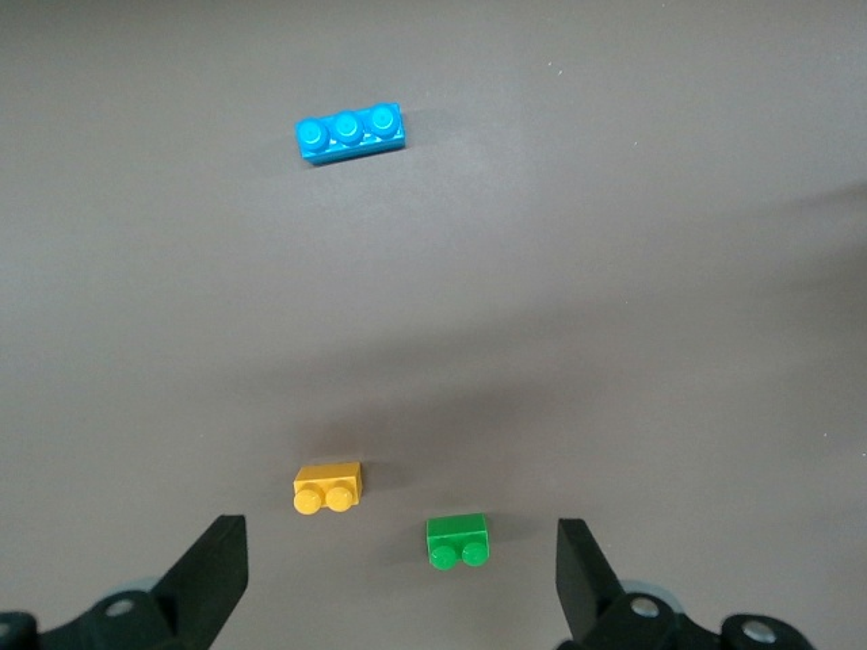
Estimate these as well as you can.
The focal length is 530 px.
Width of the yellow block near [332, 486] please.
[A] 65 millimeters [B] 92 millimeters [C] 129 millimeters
[A]
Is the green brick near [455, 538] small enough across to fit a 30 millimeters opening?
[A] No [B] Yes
[A]
